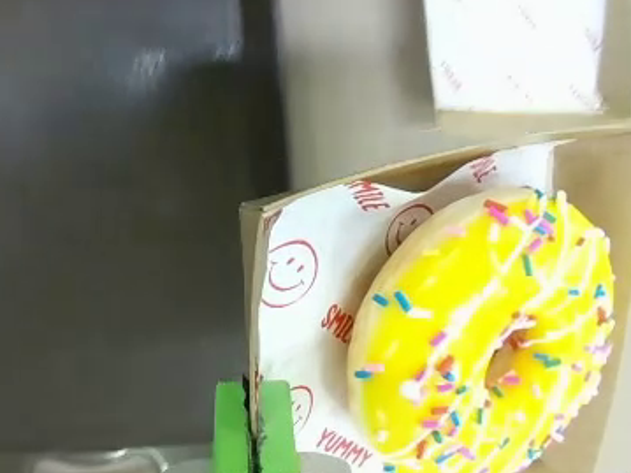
The point at 593,412 has a depth from the camera of 0.208 meters.
The camera sees the point at 210,199 at a depth of 0.343 meters.
The point at 628,62 lies at roughly 0.349 meters from the camera.
The range from the camera to the point at 470,132 is 0.362 meters.
From the lens, the point at 106,403 is about 0.374 meters away.
The camera's distance to the point at 87,275 comes out to 0.345 meters.
